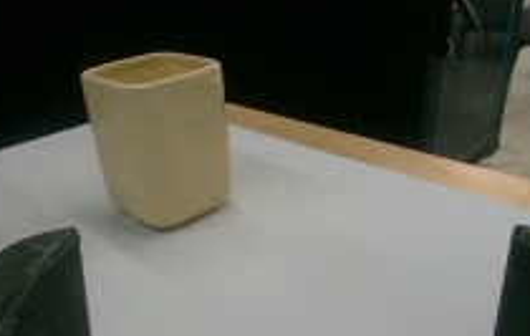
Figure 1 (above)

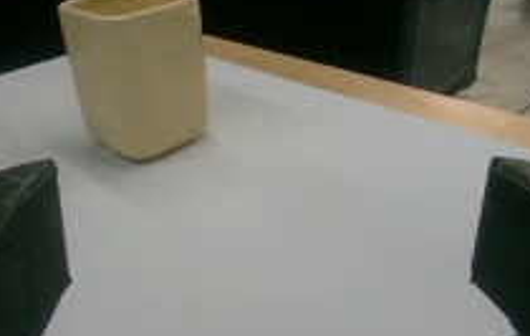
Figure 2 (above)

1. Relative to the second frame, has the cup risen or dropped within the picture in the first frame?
dropped
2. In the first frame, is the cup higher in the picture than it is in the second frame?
no
